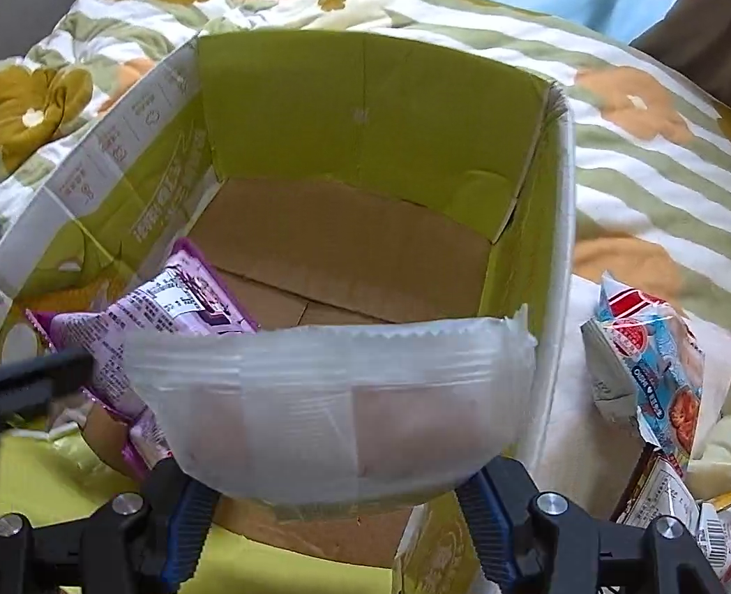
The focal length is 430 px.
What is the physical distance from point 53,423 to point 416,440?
250mm

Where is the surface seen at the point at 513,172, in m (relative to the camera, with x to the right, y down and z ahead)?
(0.095, -0.080, 0.254)

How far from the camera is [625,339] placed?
19.6cm

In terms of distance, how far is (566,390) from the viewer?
25.3 centimetres

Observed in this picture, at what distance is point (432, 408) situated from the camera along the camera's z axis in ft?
0.243

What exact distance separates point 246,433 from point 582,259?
0.555m

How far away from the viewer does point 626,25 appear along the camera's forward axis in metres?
0.949

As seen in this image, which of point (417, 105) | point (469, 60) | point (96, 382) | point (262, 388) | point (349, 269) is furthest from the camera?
point (349, 269)

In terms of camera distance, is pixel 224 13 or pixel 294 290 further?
pixel 224 13

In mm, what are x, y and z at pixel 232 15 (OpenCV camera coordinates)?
(-291, -650, 795)

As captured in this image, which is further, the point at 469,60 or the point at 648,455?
the point at 469,60

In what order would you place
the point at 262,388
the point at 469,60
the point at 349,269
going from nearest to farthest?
1. the point at 262,388
2. the point at 469,60
3. the point at 349,269

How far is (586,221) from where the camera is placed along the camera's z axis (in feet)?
1.748

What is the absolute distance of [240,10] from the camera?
2.655 feet

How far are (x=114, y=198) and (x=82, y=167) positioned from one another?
3.3 centimetres

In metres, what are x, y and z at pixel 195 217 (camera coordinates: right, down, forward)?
(-0.127, -0.061, 0.301)

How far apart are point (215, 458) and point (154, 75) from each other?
0.785 feet

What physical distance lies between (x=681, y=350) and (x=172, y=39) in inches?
38.44

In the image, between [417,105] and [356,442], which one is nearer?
[356,442]

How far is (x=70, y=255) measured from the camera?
0.198 meters

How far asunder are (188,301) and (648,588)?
176 mm

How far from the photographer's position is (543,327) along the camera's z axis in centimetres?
14.4

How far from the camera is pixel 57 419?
0.212m
